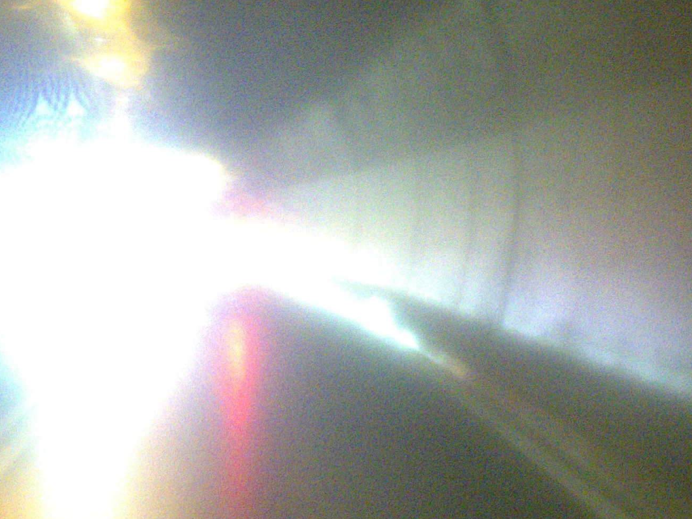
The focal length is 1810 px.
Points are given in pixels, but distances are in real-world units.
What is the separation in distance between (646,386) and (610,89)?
3750mm

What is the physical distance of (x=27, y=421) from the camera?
44.4 ft

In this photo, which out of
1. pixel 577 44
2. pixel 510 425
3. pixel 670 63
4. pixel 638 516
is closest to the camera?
pixel 638 516

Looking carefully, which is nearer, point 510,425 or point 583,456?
point 583,456

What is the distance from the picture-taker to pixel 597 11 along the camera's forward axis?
17.7m

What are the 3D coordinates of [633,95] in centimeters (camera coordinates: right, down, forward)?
(270, -154, 1712)

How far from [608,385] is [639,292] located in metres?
1.50

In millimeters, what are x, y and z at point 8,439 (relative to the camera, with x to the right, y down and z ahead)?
(-2293, 1216, 12290)

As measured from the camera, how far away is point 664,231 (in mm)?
15677

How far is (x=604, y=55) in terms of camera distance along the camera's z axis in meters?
18.1

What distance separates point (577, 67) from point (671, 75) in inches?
156

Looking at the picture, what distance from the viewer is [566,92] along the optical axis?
2064 centimetres

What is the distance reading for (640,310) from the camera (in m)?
16.2

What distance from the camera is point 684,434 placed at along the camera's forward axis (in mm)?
11903

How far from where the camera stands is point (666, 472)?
10011mm

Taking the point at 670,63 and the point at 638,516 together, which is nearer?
the point at 638,516

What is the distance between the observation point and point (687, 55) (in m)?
14.8

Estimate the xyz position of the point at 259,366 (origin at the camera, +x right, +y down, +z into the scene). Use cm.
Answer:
(-144, 177, 3013)

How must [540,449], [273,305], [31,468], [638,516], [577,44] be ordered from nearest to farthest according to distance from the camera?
1. [638,516]
2. [31,468]
3. [540,449]
4. [577,44]
5. [273,305]

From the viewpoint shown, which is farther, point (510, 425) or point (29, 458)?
point (510, 425)

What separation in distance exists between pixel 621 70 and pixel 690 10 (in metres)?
2.46

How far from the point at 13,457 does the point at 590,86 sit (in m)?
9.54

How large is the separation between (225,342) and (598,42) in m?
13.4
